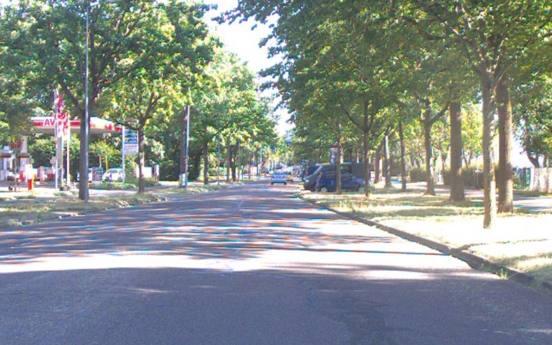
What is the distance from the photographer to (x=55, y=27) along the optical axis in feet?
155

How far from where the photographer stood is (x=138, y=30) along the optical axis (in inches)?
2082

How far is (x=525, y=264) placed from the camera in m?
16.1

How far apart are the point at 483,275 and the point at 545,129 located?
50225 mm

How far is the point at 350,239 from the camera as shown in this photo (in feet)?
77.6

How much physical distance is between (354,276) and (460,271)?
2.27 m

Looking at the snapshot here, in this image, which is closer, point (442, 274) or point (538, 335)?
point (538, 335)

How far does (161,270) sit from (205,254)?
10.4ft

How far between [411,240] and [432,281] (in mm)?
8981

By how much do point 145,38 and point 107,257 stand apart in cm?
3577

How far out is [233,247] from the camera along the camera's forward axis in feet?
66.7

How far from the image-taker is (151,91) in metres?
54.9

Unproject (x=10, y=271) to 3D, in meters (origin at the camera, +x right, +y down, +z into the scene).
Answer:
(-4.02, 1.43, 15.73)

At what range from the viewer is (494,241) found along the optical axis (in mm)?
20355

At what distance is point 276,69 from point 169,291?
39649mm

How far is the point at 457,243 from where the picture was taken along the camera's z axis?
68.3ft

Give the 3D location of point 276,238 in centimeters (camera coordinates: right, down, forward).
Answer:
(1, 143, 2342)

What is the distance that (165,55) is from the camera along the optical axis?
50.3 meters

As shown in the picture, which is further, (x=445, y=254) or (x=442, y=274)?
(x=445, y=254)

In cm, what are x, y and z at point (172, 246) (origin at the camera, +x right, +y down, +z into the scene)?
(-201, 137, 2008)

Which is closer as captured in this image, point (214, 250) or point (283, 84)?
point (214, 250)

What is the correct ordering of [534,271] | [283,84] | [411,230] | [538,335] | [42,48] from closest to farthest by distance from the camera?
[538,335] < [534,271] < [411,230] < [42,48] < [283,84]

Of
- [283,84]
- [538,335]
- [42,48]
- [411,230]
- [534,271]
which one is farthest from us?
[283,84]
